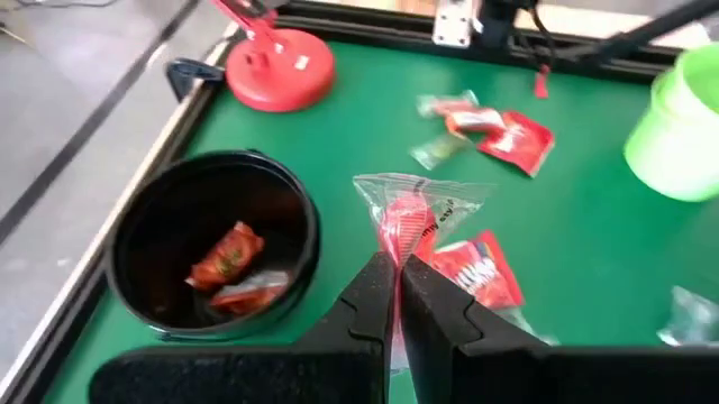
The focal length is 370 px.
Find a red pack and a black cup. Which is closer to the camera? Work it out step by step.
Red pack: pixel (520, 145), depth ≈ 44.9 cm
Black cup: pixel (223, 189), depth ≈ 33.0 cm
Comparison: 33.0 < 44.9
Answer: black cup
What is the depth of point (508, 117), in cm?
47.1
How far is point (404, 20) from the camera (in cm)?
56.9
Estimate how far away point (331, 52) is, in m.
0.549
